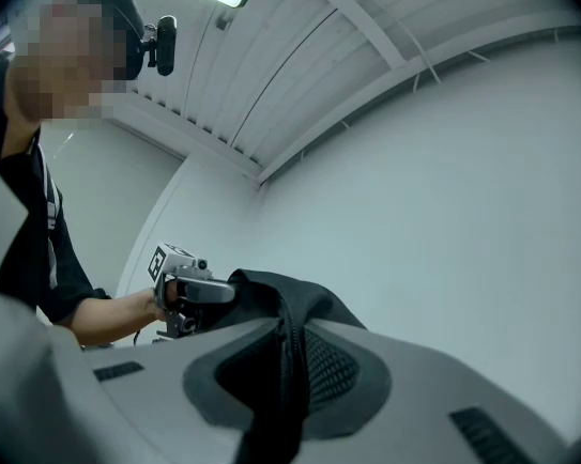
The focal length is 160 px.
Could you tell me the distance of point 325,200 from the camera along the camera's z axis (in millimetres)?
968

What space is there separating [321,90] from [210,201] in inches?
62.04

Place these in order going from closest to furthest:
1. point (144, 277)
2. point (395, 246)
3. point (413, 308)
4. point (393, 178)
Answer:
point (413, 308) → point (395, 246) → point (393, 178) → point (144, 277)

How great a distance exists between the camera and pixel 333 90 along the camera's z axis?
1.045 meters

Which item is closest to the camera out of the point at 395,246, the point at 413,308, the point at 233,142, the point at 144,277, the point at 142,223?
the point at 413,308

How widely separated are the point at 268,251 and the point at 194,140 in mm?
1640

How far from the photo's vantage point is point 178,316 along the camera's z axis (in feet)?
0.672

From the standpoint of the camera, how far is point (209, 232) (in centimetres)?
168.7

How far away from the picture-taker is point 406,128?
27.22 inches

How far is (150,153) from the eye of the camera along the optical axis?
155.2cm

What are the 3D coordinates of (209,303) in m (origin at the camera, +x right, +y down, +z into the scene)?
(-0.109, 0.095, 0.192)

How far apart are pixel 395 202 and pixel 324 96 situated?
3.732 ft

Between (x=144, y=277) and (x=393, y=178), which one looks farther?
(x=144, y=277)

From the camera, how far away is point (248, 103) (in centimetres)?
131.4

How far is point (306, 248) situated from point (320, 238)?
3.95 inches

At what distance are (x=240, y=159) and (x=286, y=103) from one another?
3.174ft

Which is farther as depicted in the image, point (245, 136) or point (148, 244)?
point (245, 136)

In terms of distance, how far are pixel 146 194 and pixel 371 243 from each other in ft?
7.372

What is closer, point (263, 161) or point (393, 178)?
point (393, 178)

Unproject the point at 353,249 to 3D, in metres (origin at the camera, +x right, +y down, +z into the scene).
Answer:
(0.265, 0.073, 0.650)

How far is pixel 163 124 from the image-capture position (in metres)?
1.418

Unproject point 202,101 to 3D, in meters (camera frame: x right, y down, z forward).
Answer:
(-0.924, -1.404, 1.335)

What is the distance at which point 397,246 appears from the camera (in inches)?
20.04
